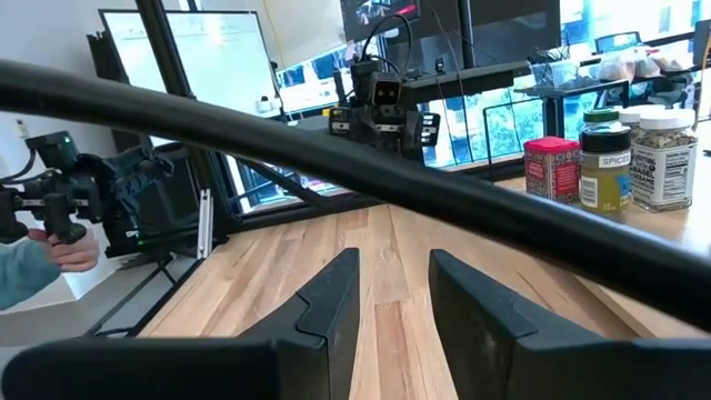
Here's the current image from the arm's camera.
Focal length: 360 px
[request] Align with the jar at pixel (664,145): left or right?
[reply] right
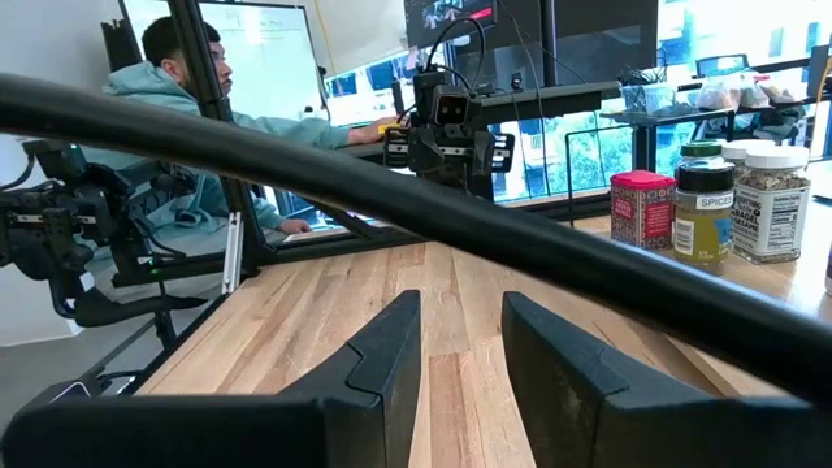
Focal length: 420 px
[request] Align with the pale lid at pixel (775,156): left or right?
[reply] right
